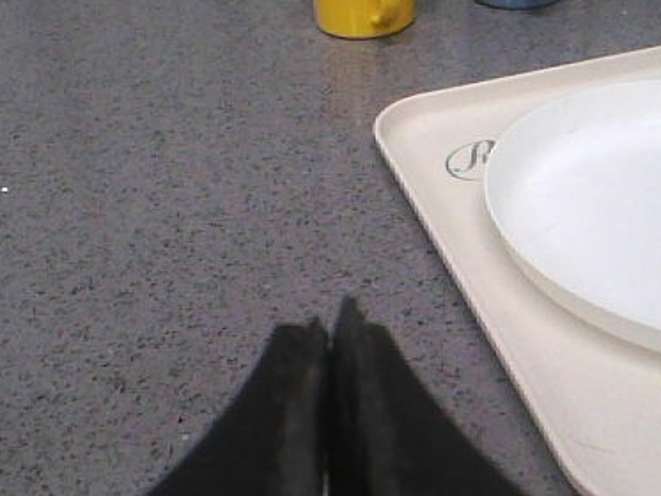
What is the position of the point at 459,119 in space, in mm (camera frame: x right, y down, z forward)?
(69, -68, 459)

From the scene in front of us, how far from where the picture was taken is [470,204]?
39.8 cm

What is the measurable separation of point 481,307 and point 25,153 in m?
0.273

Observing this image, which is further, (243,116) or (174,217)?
(243,116)

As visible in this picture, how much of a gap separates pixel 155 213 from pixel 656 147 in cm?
24.4

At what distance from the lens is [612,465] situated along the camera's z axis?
28.0 cm

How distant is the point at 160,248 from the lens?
0.391m

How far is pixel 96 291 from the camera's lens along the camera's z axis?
0.370 metres

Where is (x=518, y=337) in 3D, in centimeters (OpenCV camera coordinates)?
(7.0, 3.3, 32.8)

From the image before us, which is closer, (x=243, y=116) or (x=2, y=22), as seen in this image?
(x=243, y=116)

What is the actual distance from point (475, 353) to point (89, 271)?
0.170m

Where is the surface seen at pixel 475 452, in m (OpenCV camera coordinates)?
(0.014, 0.020, 0.088)

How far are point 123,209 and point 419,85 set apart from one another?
0.618ft

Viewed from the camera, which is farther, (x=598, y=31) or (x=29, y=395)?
(x=598, y=31)

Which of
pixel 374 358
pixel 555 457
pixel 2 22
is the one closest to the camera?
pixel 374 358

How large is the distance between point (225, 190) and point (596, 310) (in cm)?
19.0

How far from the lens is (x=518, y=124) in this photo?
418mm

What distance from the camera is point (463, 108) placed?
1.523ft

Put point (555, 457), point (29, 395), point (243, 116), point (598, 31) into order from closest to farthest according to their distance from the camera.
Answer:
1. point (555, 457)
2. point (29, 395)
3. point (243, 116)
4. point (598, 31)

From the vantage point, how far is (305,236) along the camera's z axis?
39.0 cm

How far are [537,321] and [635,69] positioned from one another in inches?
8.60

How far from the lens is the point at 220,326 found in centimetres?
34.6

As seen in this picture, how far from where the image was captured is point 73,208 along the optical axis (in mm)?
422
